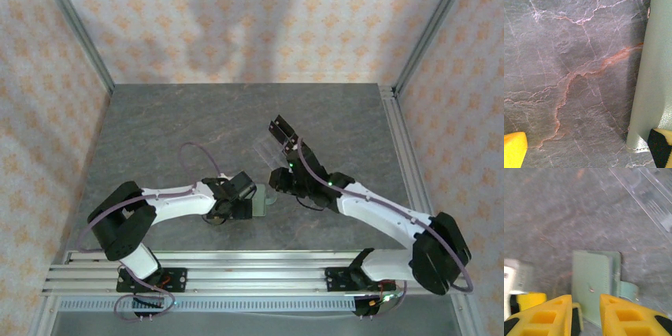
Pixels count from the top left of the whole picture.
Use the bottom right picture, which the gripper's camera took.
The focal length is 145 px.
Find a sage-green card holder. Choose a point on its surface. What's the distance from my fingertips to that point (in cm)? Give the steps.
Where the fingertips would meet: at (585, 300), depth ≈ 9.3 cm
Sage-green card holder: at (592, 280), depth ≈ 21.6 cm
Forward = object depth - fingertip depth = 21.6 - 9.3 = 12.3 cm
Right of the fingertips ≈ 1.1 cm
Down from the fingertips ≈ 1.6 cm
Total distance = √(forward² + right² + down²) = √(12.3² + 1.1² + 1.6²) = 12.5 cm
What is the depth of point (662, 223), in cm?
18.3
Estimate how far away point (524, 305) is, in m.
0.251
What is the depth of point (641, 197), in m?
0.200
